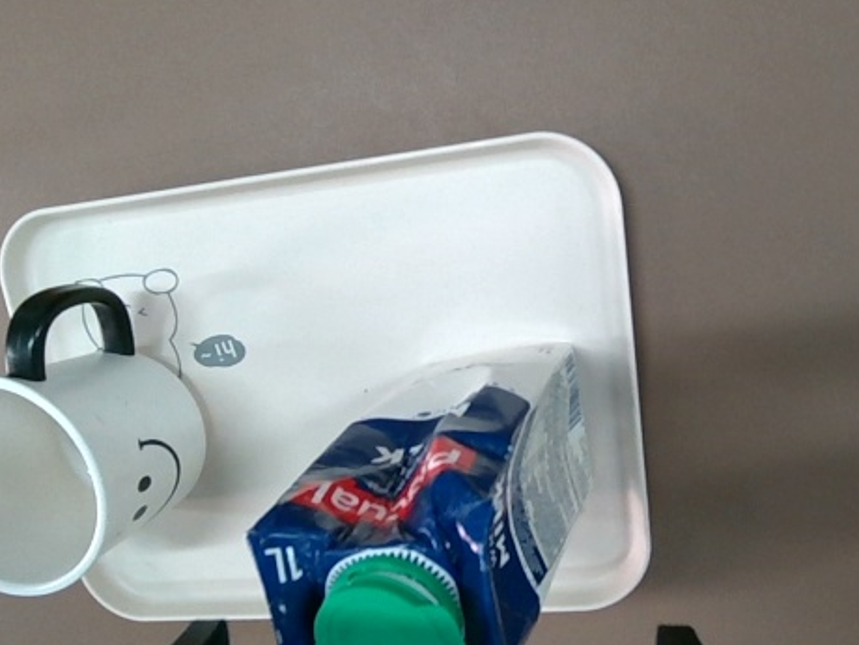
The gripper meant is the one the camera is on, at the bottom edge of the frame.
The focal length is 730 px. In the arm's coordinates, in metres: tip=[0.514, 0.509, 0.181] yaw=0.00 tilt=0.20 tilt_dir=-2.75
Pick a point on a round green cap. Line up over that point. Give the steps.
Round green cap: pixel (391, 619)
Where the gripper would land: (449, 643)
Error right in the image ≈ -0.008 m
Error up in the image ≈ 0.014 m
Image right, in the arm's axes = (cos(yaw), sin(yaw)) = (cos(0.00), sin(0.00)) = (1.000, 0.000)
Image up, in the arm's axes = (-sin(yaw), cos(yaw)) = (0.000, 1.000)
Move = error right · image right + error up · image up = -0.008 · (1.000, 0.000) + 0.014 · (0.000, 1.000) = (-0.008, 0.014) m
New position = tip + move = (0.514, 0.509) + (-0.008, 0.014) = (0.506, 0.523) m
Distance to move = √((-0.008)² + 0.014²) = 0.016 m
Lined up already (within 0.02 m)? 0.016 < 0.02, so yes
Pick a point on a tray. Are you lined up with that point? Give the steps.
Tray: pixel (292, 292)
Where the gripper would land: (449, 643)
Error right in the image ≈ -0.119 m
Error up in the image ≈ 0.067 m
Image right, in the arm's axes = (cos(yaw), sin(yaw)) = (cos(0.00), sin(0.00)) = (1.000, 0.000)
Image up, in the arm's axes = (-sin(yaw), cos(yaw)) = (0.000, 1.000)
Move = error right · image right + error up · image up = -0.119 · (1.000, 0.000) + 0.067 · (0.000, 1.000) = (-0.119, 0.067) m
New position = tip + move = (0.514, 0.509) + (-0.119, 0.067) = (0.395, 0.576) m
Distance to move = √((-0.119)² + 0.067²) = 0.137 m
Lined up (within 0.02 m)? 0.137 ≥ 0.02, so no
